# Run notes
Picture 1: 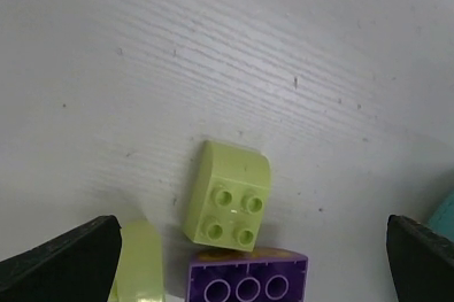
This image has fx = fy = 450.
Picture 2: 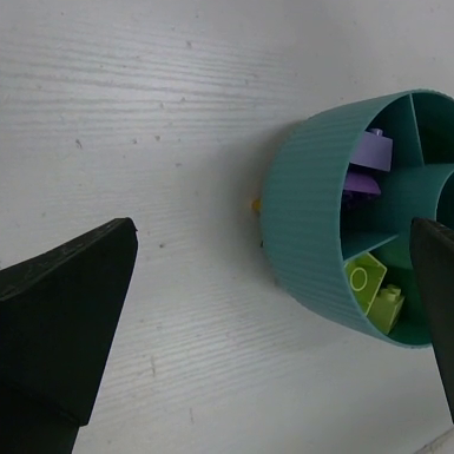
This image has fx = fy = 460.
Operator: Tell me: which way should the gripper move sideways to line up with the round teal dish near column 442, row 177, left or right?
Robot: Right
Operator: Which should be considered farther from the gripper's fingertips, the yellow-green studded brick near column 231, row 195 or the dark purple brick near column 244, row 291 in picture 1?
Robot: The dark purple brick
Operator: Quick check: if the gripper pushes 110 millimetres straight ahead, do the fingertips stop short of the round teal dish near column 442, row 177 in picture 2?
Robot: No
